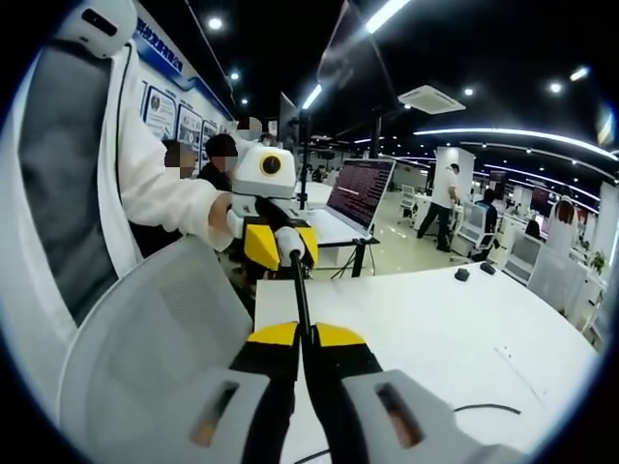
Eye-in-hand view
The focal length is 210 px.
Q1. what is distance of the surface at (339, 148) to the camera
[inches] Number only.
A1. 185.2

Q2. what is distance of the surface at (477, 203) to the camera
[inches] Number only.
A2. 79.7

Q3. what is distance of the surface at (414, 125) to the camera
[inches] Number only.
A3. 166.3

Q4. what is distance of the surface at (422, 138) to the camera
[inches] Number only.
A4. 187.8

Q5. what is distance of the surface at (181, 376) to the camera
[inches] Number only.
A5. 6.8

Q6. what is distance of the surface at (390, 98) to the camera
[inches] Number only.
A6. 14.4

